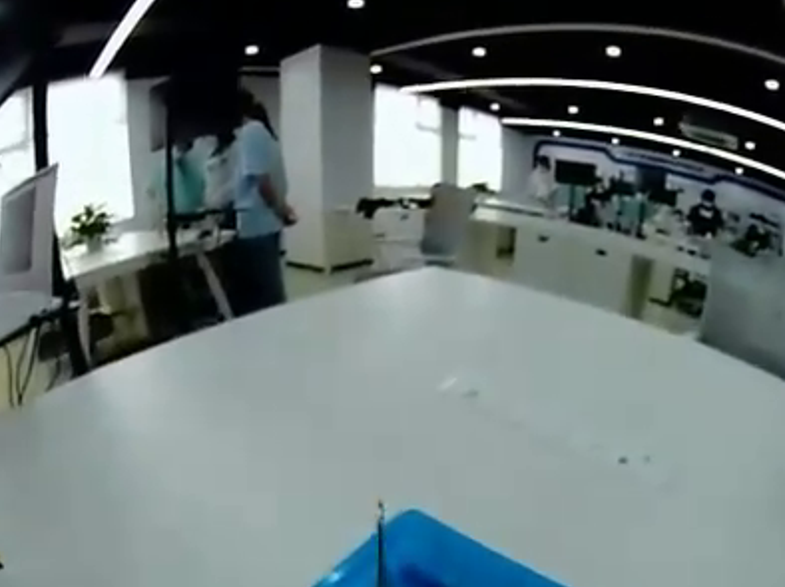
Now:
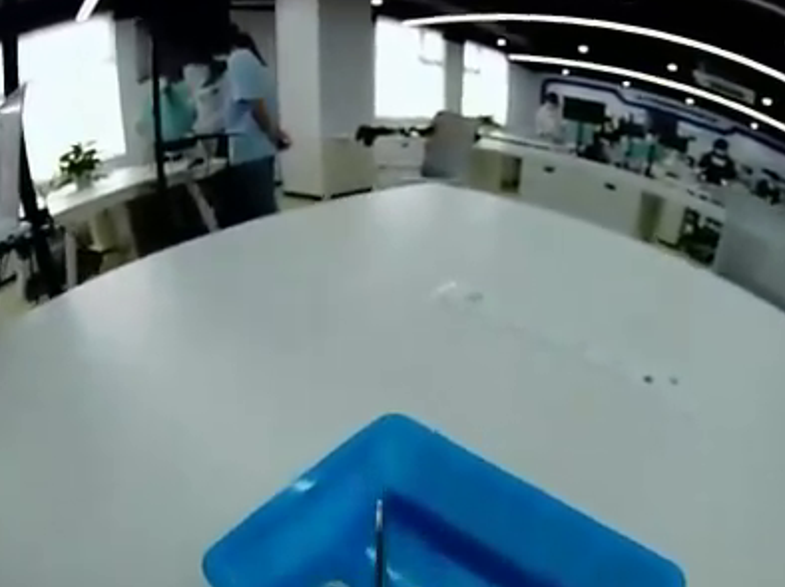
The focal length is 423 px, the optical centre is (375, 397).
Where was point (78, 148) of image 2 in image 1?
[90, 210]
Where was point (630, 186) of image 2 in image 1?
[621, 250]
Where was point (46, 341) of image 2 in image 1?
[77, 418]
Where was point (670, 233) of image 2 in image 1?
[661, 291]
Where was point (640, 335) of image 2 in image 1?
[623, 417]
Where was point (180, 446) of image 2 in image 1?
[225, 531]
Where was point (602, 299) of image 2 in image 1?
[589, 384]
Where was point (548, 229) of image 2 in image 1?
[541, 313]
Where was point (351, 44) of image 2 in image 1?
[352, 113]
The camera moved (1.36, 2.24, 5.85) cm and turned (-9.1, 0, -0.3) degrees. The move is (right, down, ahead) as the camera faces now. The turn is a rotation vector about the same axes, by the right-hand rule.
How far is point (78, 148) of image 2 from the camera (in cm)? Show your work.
Same point in image 1: (90, 210)
Lens distortion: too large to triangulate
Estimated depth: about 191.1 cm
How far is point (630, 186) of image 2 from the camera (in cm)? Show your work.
Same point in image 1: (621, 250)
Lens distortion: too large to triangulate
Estimated depth: about 176.3 cm
